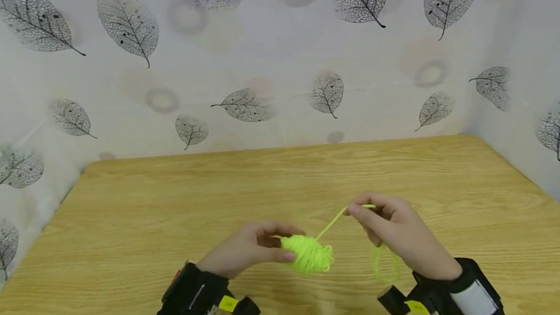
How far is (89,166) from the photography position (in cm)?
71.1

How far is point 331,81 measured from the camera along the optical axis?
63.2 centimetres

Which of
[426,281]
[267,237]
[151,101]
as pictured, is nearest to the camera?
[426,281]

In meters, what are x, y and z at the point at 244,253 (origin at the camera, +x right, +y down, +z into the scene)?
(-0.046, 0.134, 0.384)

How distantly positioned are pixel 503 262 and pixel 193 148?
655 millimetres

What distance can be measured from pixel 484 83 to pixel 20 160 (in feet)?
3.268

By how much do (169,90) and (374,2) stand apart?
44.4 cm

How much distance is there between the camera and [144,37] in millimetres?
514

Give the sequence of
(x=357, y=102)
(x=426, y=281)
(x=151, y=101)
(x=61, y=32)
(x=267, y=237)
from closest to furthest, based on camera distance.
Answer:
(x=426, y=281) → (x=267, y=237) → (x=61, y=32) → (x=151, y=101) → (x=357, y=102)

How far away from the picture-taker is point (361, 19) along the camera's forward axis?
0.539 m

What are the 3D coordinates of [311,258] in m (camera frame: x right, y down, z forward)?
(0.038, 0.135, 0.377)

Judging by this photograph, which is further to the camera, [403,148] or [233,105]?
[403,148]

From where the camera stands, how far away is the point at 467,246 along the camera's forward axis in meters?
0.534

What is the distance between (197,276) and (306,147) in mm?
463

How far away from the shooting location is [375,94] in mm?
677

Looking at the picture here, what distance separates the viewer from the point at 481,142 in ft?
2.464

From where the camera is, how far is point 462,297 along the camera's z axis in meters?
0.316

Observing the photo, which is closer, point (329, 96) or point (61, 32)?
point (61, 32)

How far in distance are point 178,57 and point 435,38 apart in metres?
0.513

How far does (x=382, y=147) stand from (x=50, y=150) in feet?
2.515

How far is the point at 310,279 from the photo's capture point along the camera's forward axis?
48.0cm

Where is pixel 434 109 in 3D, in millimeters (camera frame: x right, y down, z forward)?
(365, -129, 721)
